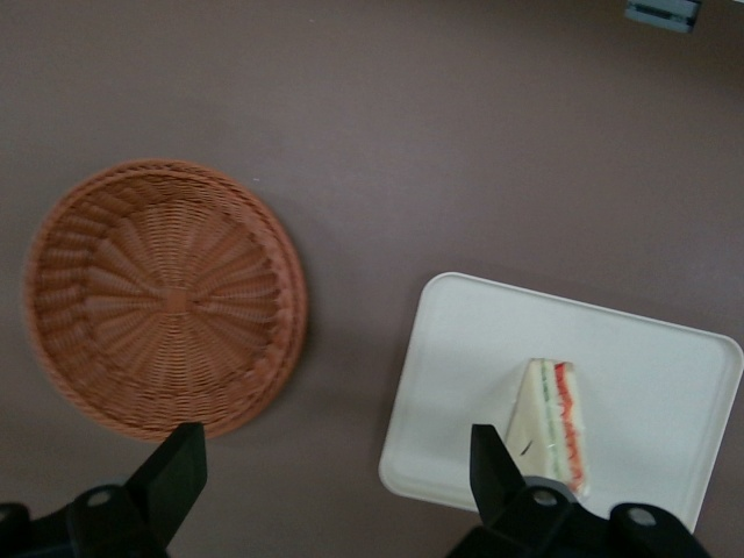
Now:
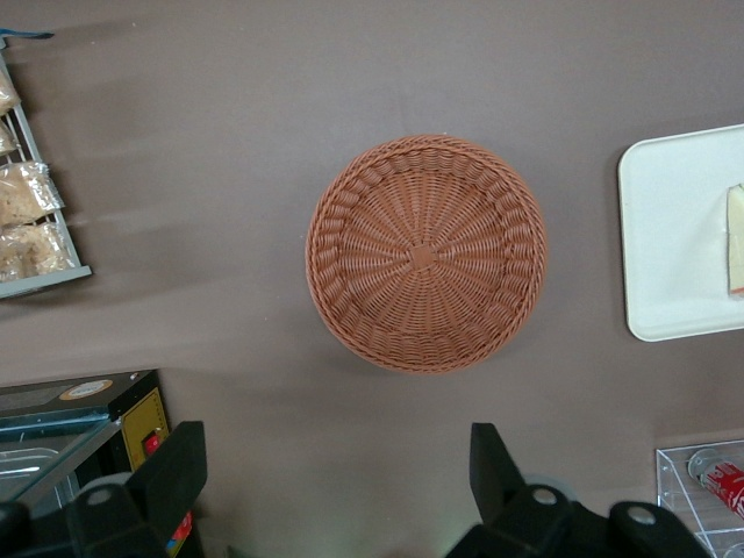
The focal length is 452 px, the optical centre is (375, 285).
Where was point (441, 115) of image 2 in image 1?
[258, 159]
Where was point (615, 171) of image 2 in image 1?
[419, 292]
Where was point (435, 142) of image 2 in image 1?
[216, 180]
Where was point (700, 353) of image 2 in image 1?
[450, 528]
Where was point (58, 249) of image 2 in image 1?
out of view
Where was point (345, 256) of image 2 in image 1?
[96, 266]
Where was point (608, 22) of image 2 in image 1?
[461, 138]
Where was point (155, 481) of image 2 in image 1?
on the gripper
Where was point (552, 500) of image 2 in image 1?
on the gripper
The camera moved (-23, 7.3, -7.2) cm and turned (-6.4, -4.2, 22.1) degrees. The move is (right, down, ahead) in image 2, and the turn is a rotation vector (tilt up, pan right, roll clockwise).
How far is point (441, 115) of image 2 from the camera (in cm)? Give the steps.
In image 1: (258, 159)
Lens distortion: small
With the camera's turn undone = (258, 159) rotated by (6.4, 4.2, -22.1) degrees = (240, 156)
Shift in x = 240 - 441 = -201 px
Pixels from centre = 240 - 375 = -135 px
Depth = (focal length * move right - pixels from centre * move ahead) / shift = (452 * (-23) - (-135) * (-7.2)) / (-201) = (-10396 - 972) / (-201) = -11368 / (-201) = 56.6 cm
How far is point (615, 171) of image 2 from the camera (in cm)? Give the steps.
In image 1: (419, 292)
Lens distortion: small
With the camera's turn undone = (419, 292) rotated by (6.4, 4.2, -22.1) degrees = (442, 219)
Shift in x = 442 - 615 = -173 px
Pixels from centre = 442 - 375 = 67 px
Depth = (focal length * move right - pixels from centre * move ahead) / shift = (452 * (-23) - 67 * (-7.2)) / (-173) = (-10396 - (-482.4)) / (-173) = -9913.6 / (-173) = 57.3 cm
